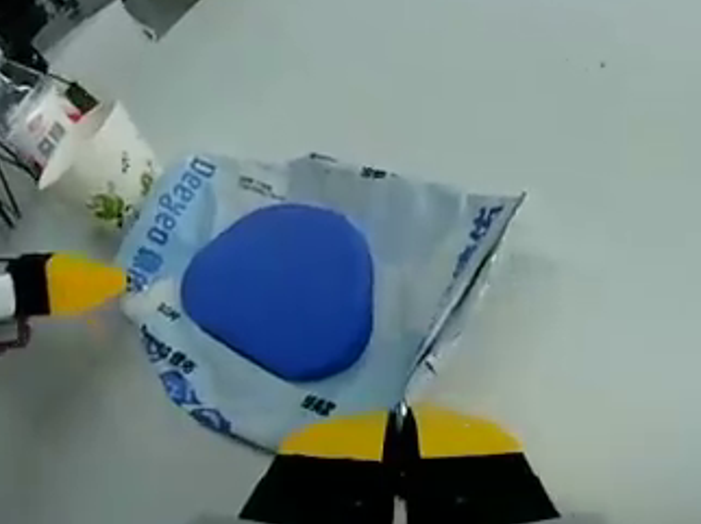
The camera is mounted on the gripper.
Query: How far away from the viewer does the point at (597, 396) sit in mm?
Result: 121 mm
Query: Which of the point at (425, 240) and the point at (358, 192) is at the front, depth-wise?
Result: the point at (425, 240)
Query: whats closer to the camera the point at (392, 435) or the point at (460, 111)
Result: the point at (392, 435)
Query: Tell me how far into the scene the point at (358, 357) sits, measured from the camera. (Unit: mm)
Result: 161 mm
